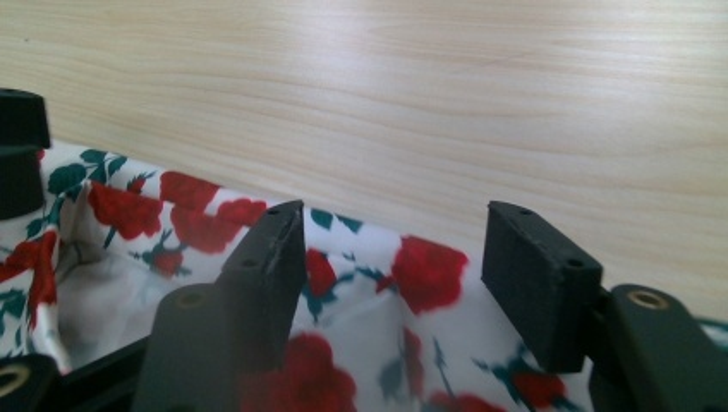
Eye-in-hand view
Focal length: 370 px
pixel (630, 237)–the cloth at (172, 206) distance:
18.1 cm.
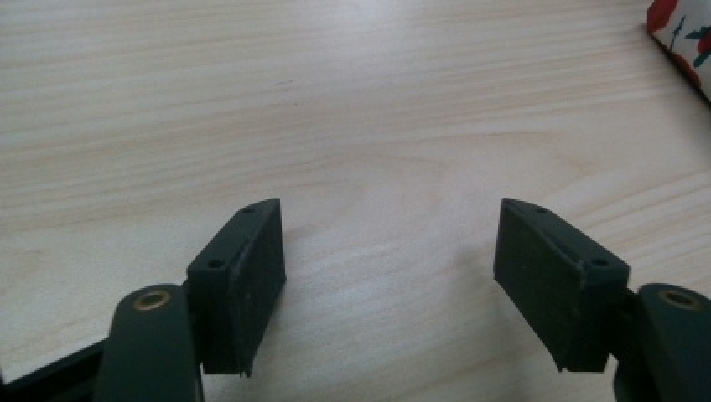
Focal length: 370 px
pixel (691, 158)–the cloth at (683, 39) distance:
5.6 cm.
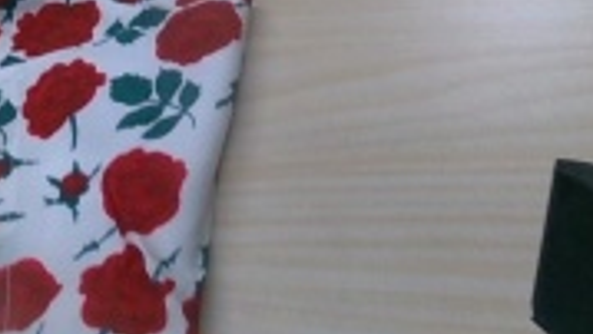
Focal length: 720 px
pixel (356, 319)–pixel (501, 305) distance:
3.8 cm.
